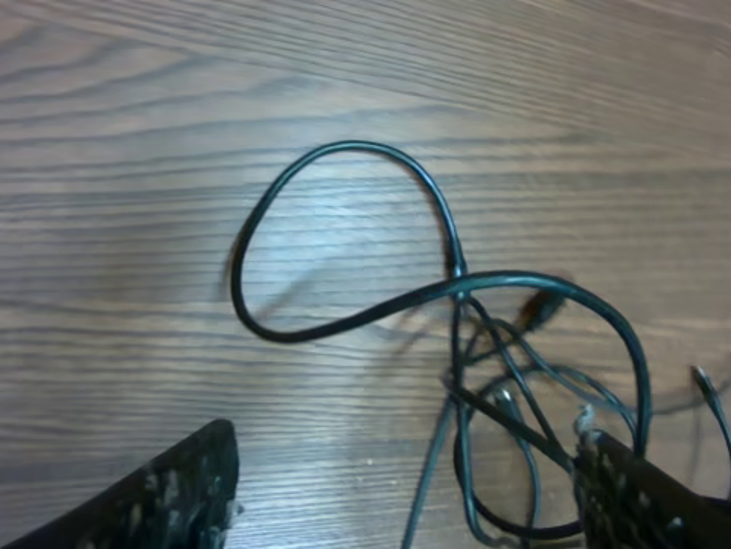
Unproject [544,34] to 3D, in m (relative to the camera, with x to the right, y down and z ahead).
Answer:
(0.113, -0.151, 0.301)

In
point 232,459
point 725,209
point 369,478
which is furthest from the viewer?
point 725,209

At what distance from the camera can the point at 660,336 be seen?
330 millimetres

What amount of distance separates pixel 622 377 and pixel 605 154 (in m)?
0.15

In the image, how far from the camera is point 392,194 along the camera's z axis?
0.28 meters

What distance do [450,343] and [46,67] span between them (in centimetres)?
23.8

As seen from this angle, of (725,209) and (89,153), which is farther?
(725,209)

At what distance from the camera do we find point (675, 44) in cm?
33.1

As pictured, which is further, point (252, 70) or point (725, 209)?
point (725, 209)

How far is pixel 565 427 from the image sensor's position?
1.016 ft

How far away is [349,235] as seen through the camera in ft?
0.88

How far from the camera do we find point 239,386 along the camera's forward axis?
0.839ft

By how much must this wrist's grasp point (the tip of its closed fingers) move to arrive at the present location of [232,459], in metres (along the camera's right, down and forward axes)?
(-0.034, 0.002, 0.003)

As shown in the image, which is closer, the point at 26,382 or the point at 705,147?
the point at 26,382

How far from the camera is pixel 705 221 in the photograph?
0.34 meters

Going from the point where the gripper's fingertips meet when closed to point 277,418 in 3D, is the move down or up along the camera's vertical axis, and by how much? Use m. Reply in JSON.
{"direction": "down", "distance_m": 0.041}

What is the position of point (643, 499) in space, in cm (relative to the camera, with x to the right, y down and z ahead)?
(4.0, 3.2, 6.6)

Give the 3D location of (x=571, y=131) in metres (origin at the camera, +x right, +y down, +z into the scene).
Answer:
(0.133, -0.092, 0.308)

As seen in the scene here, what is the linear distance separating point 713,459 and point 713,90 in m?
0.28

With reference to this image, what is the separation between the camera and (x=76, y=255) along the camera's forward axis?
0.774 ft

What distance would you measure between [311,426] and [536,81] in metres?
0.24

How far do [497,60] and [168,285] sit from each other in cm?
22.4

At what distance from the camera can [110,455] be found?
0.790 ft

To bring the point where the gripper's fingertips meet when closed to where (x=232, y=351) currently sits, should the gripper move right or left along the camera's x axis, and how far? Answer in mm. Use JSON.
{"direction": "left", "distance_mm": 74}

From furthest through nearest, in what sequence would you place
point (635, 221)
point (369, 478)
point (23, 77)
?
point (635, 221) → point (369, 478) → point (23, 77)

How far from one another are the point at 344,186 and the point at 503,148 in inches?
4.02

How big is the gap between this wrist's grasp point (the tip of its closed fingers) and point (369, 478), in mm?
197
